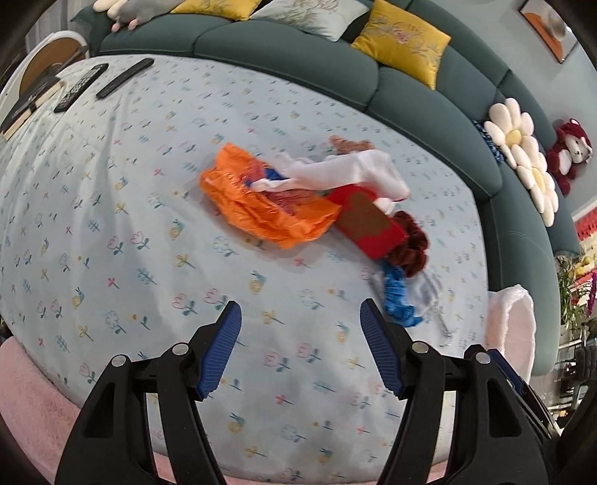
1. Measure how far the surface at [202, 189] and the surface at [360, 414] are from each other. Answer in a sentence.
The distance of the surface at [202, 189] from the surface at [360, 414] is about 29.1 centimeters.
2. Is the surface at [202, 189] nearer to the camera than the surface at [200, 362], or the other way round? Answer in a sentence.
Comparing the surface at [200, 362] and the surface at [202, 189], the smaller distance from the camera belongs to the surface at [200, 362].
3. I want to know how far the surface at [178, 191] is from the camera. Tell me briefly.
The surface at [178, 191] is at a depth of 22.8 centimeters.
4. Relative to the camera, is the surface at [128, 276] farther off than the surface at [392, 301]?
no
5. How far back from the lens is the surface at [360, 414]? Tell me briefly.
The depth of the surface at [360, 414] is 18.6 centimeters.
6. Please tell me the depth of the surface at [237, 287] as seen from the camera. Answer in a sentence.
The range from the camera to the surface at [237, 287] is 20.9 centimeters.
